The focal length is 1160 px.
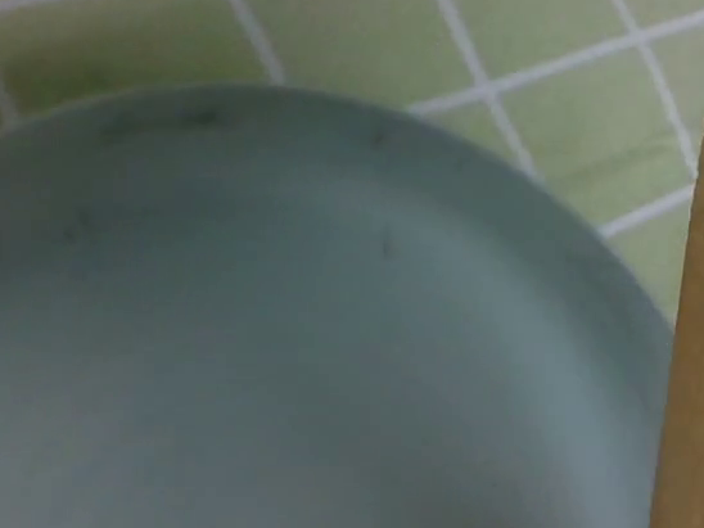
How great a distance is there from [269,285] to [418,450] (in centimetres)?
4.2

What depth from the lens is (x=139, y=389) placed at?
0.650 feet

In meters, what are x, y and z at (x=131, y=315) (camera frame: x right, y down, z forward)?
(-0.037, 0.009, 0.201)

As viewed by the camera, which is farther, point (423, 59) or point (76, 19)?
point (423, 59)

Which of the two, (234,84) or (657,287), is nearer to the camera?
(234,84)

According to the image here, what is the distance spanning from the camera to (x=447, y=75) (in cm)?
25.2

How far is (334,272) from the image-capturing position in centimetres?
22.1

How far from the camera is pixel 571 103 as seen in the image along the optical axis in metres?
0.266

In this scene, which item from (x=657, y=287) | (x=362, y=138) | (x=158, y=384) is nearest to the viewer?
(x=158, y=384)

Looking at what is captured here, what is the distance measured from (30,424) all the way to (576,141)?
0.450 feet

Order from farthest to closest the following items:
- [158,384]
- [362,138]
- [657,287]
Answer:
[657,287] → [362,138] → [158,384]

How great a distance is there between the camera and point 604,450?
23.7cm

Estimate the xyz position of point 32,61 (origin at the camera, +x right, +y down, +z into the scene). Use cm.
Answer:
(-5.6, -3.6, 21.1)

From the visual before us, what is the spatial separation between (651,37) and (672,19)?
1.0 cm

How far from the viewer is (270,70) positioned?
0.761 ft

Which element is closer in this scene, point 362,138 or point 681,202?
point 362,138

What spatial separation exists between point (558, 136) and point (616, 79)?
2.6 centimetres

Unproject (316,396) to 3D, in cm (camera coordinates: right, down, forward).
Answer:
(-0.6, 2.4, 21.3)

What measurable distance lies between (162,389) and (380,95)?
3.14 inches

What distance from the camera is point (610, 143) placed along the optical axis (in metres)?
0.268

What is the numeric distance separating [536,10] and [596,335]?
0.080 m

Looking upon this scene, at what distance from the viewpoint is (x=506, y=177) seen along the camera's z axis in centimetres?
23.4

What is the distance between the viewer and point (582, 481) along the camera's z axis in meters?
0.234
